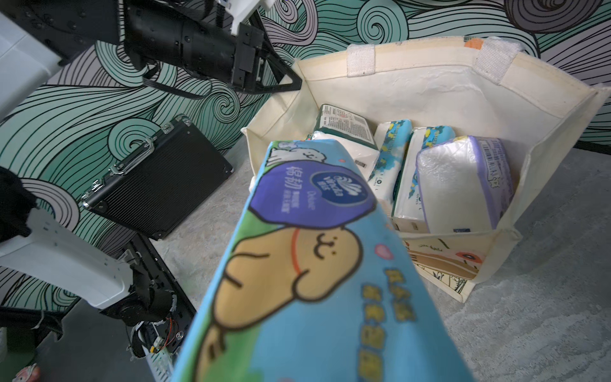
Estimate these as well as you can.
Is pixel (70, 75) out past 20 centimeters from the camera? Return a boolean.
true
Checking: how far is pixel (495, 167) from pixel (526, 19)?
37.9 centimeters
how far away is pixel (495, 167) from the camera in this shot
21.4 centimeters
